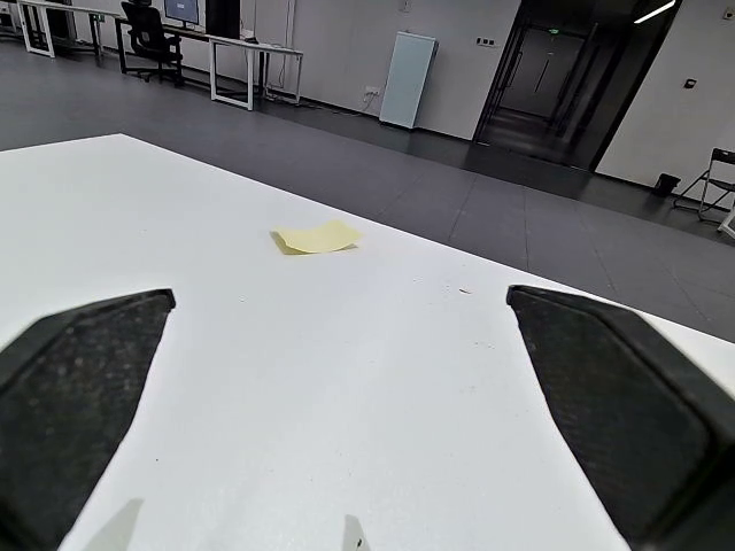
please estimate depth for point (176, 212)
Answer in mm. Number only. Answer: 379
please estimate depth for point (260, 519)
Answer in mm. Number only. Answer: 149
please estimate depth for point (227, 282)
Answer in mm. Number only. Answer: 290
